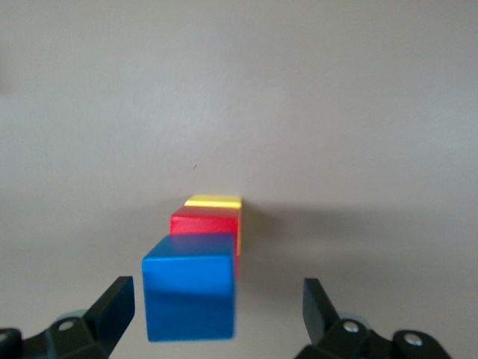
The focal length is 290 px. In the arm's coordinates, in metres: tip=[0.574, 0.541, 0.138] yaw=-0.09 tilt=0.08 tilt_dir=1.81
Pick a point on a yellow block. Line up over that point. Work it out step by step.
Yellow block: pixel (198, 200)
Going straight down, the gripper lands at: (221, 286)
Error right in the picture ≈ -0.030 m
Error up in the picture ≈ 0.037 m
Picture right, in the arm's axes = (cos(yaw), sin(yaw)) = (cos(-0.09), sin(-0.09)) = (0.996, -0.090)
Picture up, in the arm's axes = (-sin(yaw), cos(yaw)) = (0.090, 0.996)
Move = error right × picture right + error up × picture up = -0.030 × (0.996, -0.090) + 0.037 × (0.090, 0.996) = (-0.027, 0.040) m
New position = tip + move = (0.574, 0.541) + (-0.027, 0.040) = (0.547, 0.581) m
Distance to move = √((-0.027)² + 0.040²) = 0.048 m
Lined up before the move (within 0.02 m)? 0.048 ≥ 0.02, so no
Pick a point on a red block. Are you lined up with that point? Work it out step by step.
Red block: pixel (188, 220)
Going straight down, the gripper lands at: (221, 286)
Error right in the picture ≈ -0.027 m
Error up in the picture ≈ 0.030 m
Picture right, in the arm's axes = (cos(yaw), sin(yaw)) = (cos(-0.09), sin(-0.09)) = (0.996, -0.090)
Picture up, in the arm's axes = (-sin(yaw), cos(yaw)) = (0.090, 0.996)
Move = error right × picture right + error up × picture up = -0.027 × (0.996, -0.090) + 0.030 × (0.090, 0.996) = (-0.024, 0.032) m
New position = tip + move = (0.574, 0.541) + (-0.024, 0.032) = (0.550, 0.573) m
Distance to move = √((-0.024)² + 0.032²) = 0.040 m
Lined up (within 0.02 m)? 0.040 ≥ 0.02, so no
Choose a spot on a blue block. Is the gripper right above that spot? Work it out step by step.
Blue block: pixel (188, 269)
Going straight down, the gripper lands at: (221, 286)
Error right in the picture ≈ -0.015 m
Error up in the picture ≈ 0.015 m
Picture right, in the arm's axes = (cos(yaw), sin(yaw)) = (cos(-0.09), sin(-0.09)) = (0.996, -0.090)
Picture up, in the arm's axes = (-sin(yaw), cos(yaw)) = (0.090, 0.996)
Move = error right × picture right + error up × picture up = -0.015 × (0.996, -0.090) + 0.015 × (0.090, 0.996) = (-0.014, 0.016) m
New position = tip + move = (0.574, 0.541) + (-0.014, 0.016) = (0.560, 0.557) m
Distance to move = √((-0.014)² + 0.016²) = 0.021 m
Lined up (within 0.02 m)? 0.021 ≥ 0.02, so no
